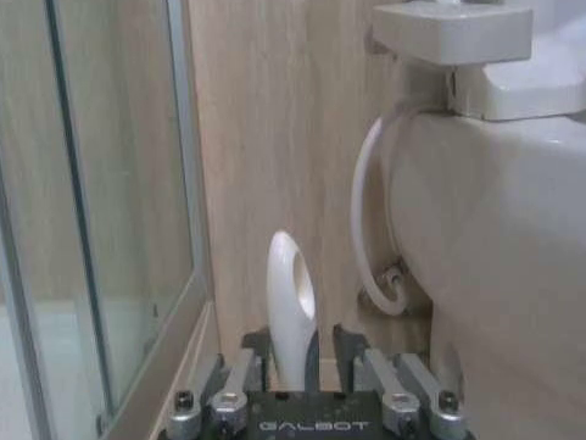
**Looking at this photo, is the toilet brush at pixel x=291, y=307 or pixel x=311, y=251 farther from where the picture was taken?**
Pixel x=311, y=251.

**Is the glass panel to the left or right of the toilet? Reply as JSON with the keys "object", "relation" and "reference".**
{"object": "glass panel", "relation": "left of", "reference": "toilet"}

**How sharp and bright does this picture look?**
The picture is slightly soft and grainy, with fairly dim indoor lighting.

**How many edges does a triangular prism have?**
Nine edges

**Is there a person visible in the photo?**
No, there is no person visible in the photo.

